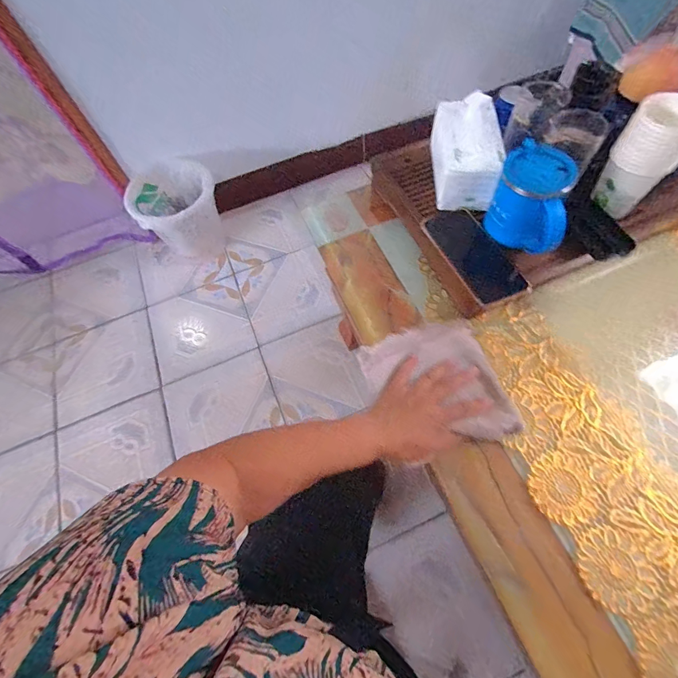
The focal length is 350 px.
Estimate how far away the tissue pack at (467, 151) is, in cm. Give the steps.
Edges: (470, 93), (483, 211)
Actual size ≈ 17.9 cm
Apparent size = √((483 − 470)² + (211 − 93)²) = 119 px
Depth = focal length × actual size / apparent size = 350 × 17.9 / 119 = 52.6 cm
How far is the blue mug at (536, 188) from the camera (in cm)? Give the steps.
Edges: (552, 146), (515, 250)
Actual size ≈ 14.5 cm
Apparent size = √((552 − 515)² + (250 − 146)²) = 110 px
Depth = focal length × actual size / apparent size = 350 × 14.5 / 110 = 46.1 cm
